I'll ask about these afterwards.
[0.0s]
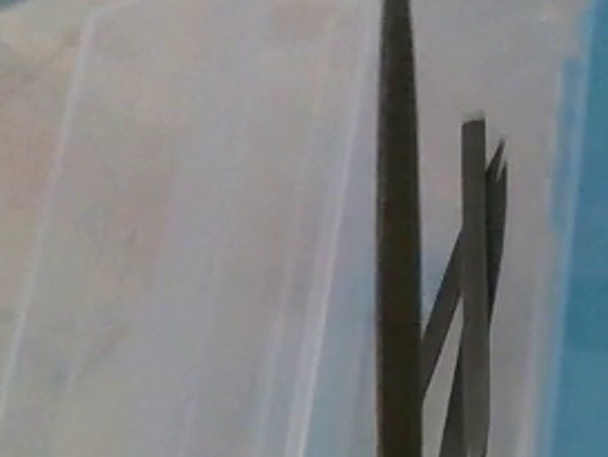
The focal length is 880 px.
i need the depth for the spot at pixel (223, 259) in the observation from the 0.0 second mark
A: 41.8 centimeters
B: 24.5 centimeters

A

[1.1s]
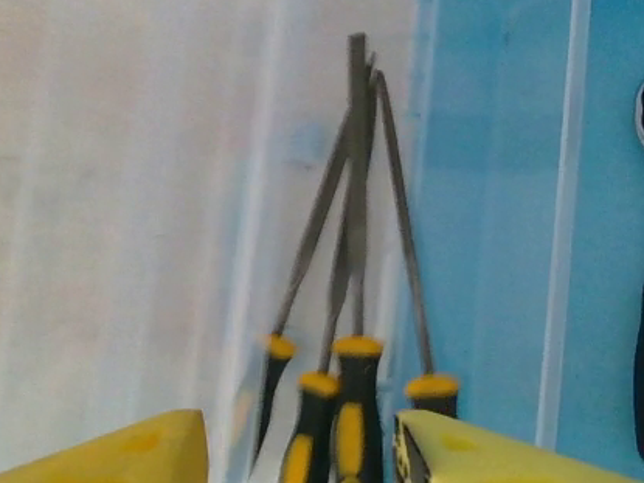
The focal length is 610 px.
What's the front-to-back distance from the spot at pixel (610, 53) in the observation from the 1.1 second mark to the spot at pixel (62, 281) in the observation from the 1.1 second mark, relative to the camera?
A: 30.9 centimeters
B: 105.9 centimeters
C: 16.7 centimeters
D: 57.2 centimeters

C

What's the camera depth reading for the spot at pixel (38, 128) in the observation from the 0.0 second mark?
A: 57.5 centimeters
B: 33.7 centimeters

A

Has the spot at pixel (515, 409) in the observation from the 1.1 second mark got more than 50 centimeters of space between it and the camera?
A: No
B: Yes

A

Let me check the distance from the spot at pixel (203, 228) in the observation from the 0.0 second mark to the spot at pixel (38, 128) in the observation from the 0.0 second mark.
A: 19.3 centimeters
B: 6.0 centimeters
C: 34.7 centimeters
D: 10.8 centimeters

A

